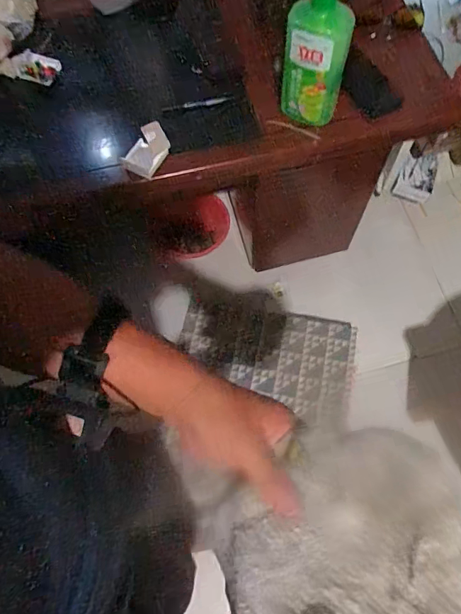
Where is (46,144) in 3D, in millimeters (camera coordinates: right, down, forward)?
(-364, -327, 867)

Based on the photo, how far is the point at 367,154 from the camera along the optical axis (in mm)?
1049

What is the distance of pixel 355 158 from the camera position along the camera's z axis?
1.06 metres

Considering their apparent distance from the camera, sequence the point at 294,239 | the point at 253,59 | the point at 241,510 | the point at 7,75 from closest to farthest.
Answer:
the point at 241,510
the point at 7,75
the point at 253,59
the point at 294,239

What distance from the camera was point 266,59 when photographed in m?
0.99

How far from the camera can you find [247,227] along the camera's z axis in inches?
51.42

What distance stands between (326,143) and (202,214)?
0.44 m

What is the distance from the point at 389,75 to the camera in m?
0.88

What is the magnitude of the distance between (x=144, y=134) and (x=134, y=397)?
51.7cm

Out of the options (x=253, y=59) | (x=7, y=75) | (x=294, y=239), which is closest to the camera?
(x=7, y=75)

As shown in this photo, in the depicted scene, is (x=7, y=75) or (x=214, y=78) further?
(x=214, y=78)

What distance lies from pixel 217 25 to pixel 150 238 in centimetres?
62.7

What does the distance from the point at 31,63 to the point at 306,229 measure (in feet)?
2.58

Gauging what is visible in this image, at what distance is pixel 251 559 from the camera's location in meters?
0.33

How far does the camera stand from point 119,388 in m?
0.39

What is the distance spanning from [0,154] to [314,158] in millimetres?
708

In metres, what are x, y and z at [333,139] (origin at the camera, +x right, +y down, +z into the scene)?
(0.254, -0.414, 1.020)

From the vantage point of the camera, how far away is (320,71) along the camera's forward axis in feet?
2.06

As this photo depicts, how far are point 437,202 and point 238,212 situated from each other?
0.81 meters

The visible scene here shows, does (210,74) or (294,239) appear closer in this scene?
(210,74)

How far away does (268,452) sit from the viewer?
358 mm

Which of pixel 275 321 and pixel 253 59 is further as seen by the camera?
pixel 275 321

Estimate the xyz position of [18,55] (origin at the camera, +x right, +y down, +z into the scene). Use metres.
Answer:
(-0.391, -0.469, 0.797)
